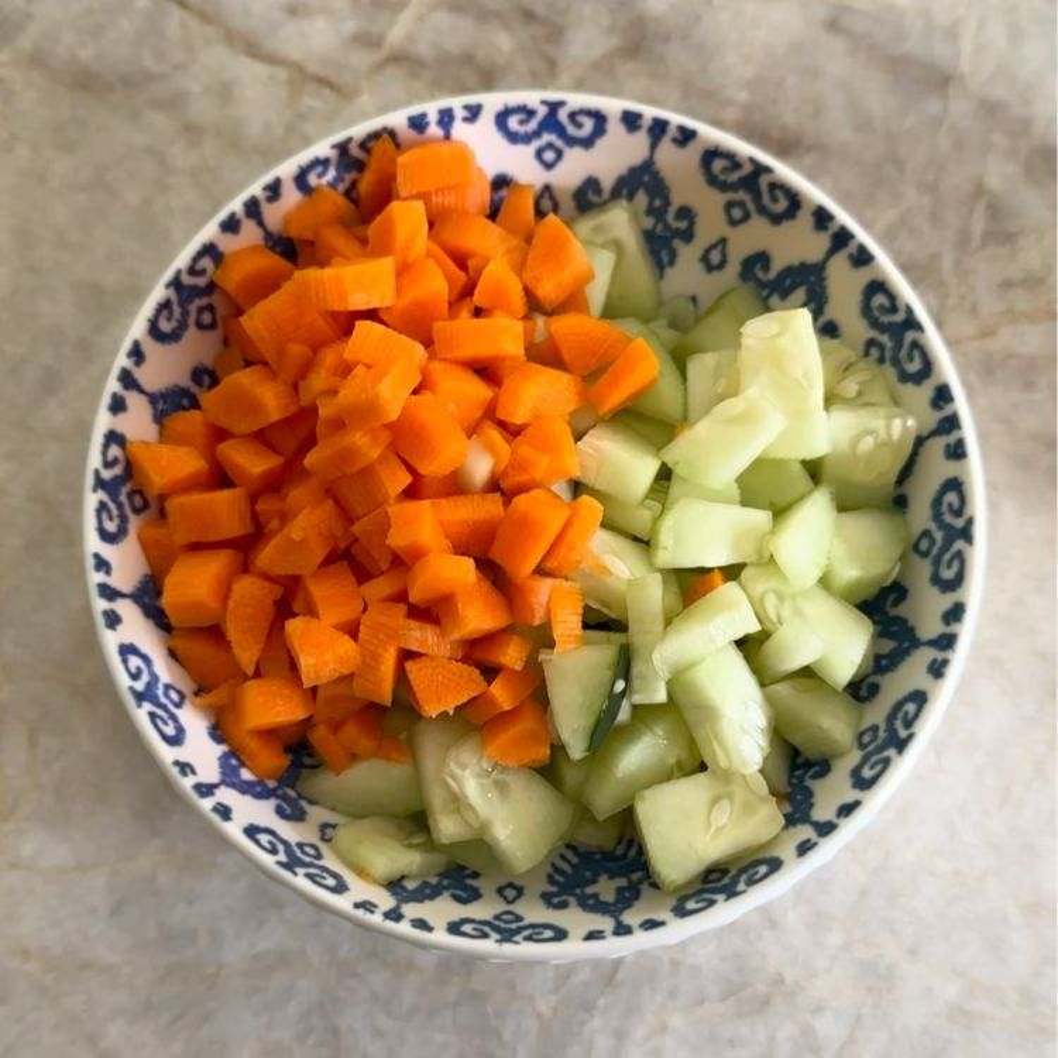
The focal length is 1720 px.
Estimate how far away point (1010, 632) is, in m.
0.36
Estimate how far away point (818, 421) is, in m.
0.31
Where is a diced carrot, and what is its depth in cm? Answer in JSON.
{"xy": [380, 652], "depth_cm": 30.1}
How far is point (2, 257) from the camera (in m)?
0.37
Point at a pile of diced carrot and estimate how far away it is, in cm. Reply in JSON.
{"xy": [387, 469], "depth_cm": 30.3}
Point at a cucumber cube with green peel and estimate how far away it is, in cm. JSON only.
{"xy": [703, 823], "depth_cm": 30.1}
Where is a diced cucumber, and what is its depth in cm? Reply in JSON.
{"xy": [787, 380], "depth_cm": 31.1}
